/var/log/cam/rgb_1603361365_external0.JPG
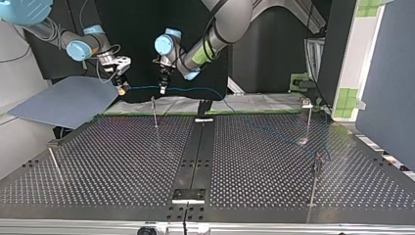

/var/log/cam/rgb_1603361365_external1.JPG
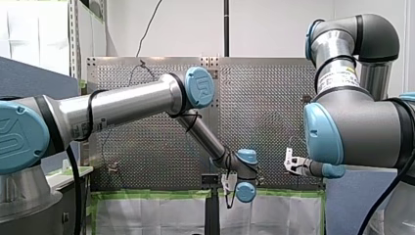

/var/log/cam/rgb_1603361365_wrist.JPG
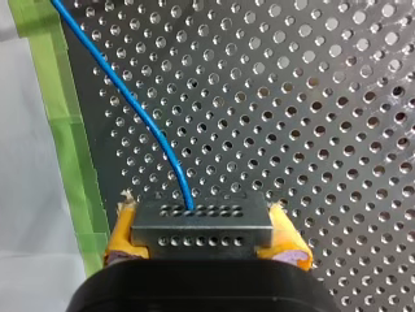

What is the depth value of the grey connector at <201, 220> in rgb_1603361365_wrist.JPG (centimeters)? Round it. 11
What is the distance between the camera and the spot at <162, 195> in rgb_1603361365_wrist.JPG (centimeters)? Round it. 38
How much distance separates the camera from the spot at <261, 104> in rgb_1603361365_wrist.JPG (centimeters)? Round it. 33
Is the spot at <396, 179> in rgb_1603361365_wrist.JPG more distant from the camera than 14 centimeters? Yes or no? yes
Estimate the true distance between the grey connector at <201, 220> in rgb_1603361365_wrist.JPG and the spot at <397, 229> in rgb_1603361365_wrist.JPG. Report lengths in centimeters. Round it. 28
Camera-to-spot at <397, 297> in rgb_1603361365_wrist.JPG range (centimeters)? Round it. 35
